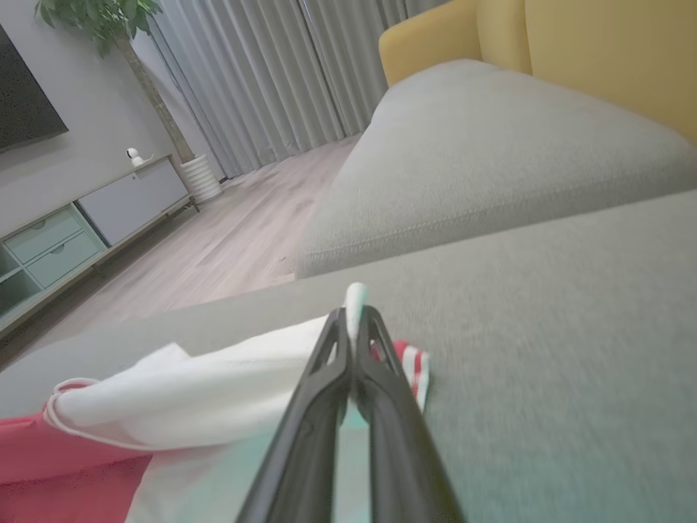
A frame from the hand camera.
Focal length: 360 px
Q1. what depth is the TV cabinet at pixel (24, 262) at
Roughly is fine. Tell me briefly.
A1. Around 1.7 m.

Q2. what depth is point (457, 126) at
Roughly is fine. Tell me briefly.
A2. Around 0.7 m.

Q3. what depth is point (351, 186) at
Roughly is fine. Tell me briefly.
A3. Around 0.7 m.

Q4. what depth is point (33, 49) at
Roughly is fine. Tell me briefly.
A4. Around 2.3 m.

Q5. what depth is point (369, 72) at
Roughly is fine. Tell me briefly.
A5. Around 3.2 m.

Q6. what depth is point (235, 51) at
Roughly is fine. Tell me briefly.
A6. Around 3.3 m.

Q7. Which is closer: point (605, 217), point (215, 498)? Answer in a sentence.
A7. Point (215, 498) is closer to the camera.

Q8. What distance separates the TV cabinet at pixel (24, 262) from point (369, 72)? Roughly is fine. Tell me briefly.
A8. Looks like 2.8 m.

